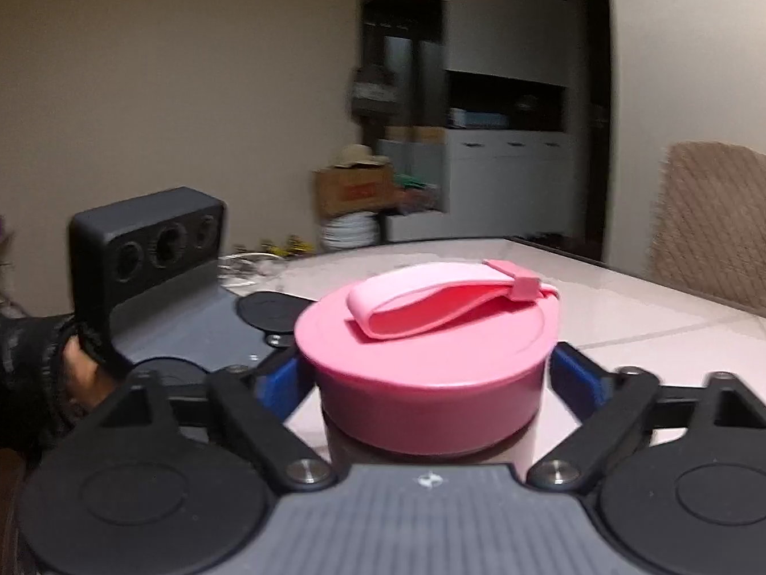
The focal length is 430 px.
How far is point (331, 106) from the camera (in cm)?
234.8
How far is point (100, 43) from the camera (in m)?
1.481
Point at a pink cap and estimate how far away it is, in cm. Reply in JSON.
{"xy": [430, 394], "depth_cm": 9.9}
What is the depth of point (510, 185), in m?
2.838
